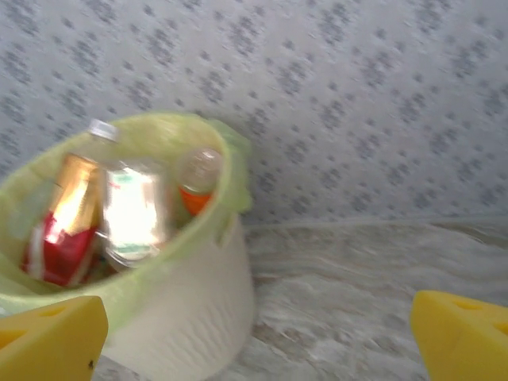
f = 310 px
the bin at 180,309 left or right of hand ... left
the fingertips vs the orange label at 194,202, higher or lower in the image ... lower
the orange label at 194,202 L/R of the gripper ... left
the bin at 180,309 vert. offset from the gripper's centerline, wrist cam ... down: 5.9 inches
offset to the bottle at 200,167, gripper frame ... left: 2.3 inches / down: 1.8 inches / forward: 9.3 inches
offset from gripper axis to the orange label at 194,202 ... left: 2.5 inches / down: 3.1 inches
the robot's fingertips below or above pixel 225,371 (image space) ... above
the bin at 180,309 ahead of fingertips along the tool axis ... 5.7 inches
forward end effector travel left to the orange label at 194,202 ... 8.8 inches
